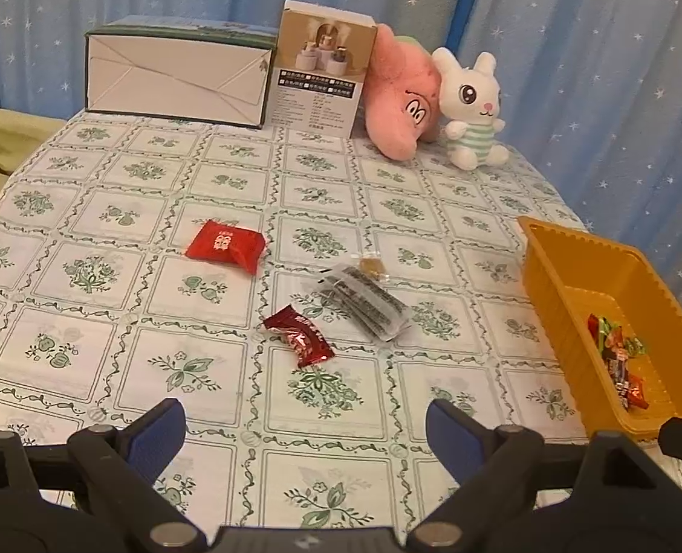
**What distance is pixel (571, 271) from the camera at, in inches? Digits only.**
19.5

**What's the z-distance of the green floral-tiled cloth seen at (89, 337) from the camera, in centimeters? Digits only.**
29.2

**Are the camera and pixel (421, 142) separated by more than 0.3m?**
Yes.

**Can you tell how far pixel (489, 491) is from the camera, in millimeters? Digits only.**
72

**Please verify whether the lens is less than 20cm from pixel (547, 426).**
No.

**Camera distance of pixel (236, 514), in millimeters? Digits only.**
229

